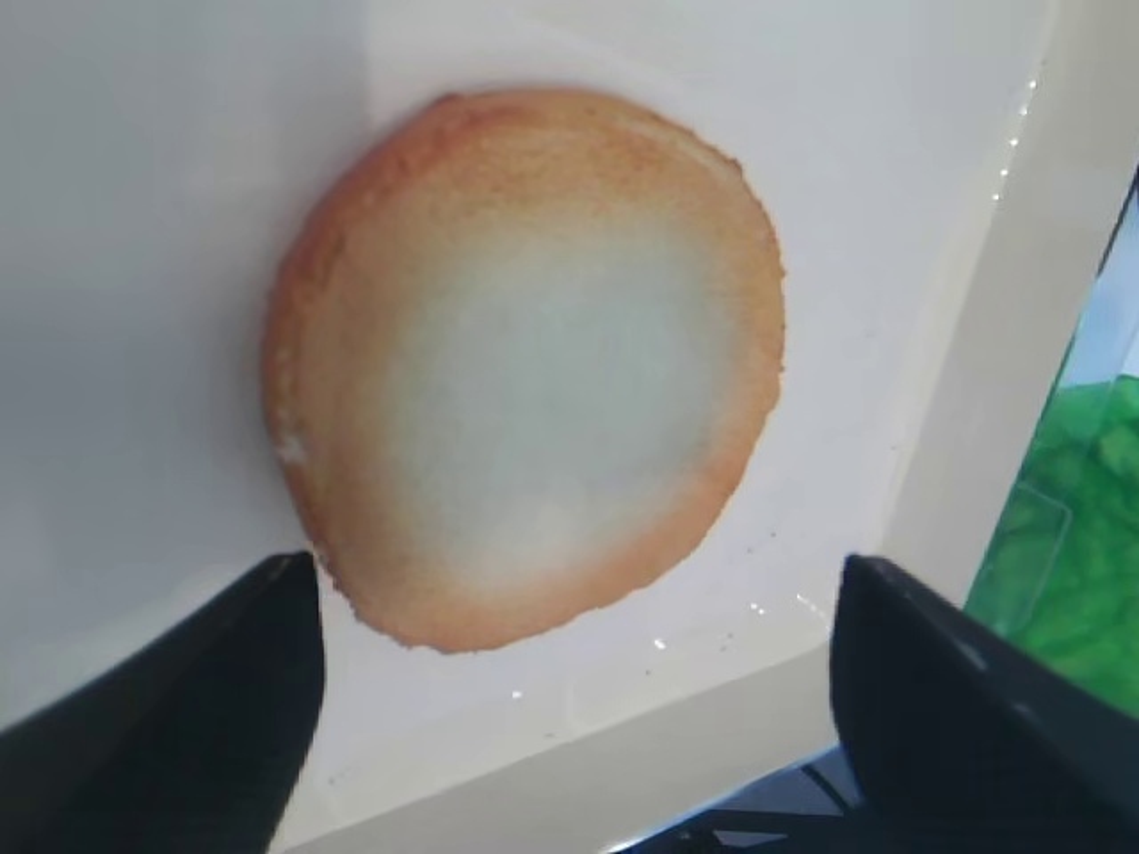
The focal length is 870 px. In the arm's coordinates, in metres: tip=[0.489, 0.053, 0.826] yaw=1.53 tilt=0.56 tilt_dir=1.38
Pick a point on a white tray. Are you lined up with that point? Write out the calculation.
White tray: at (175, 134)
Where the gripper would land: (483, 492)
Error right in the image ≈ -0.033 m
Error up in the image ≈ 0.059 m
Image right, in the arm's axes = (cos(yaw), sin(yaw)) = (cos(1.53), sin(1.53)) = (0.041, 0.999)
Image up, in the arm's axes = (-sin(yaw), cos(yaw)) = (-0.999, 0.041)
Move = error right × image right + error up × image up = -0.033 × (0.041, 0.999) + 0.059 × (-0.999, 0.041) = (-0.060, -0.031) m
Target = tip + move = (0.489, 0.053) + (-0.060, -0.031) = (0.429, 0.022) m
Distance to move = √((-0.060)² + (-0.031)²) = 0.068 m
Lined up (within 0.02 m)? 0.068 ≥ 0.02, so no
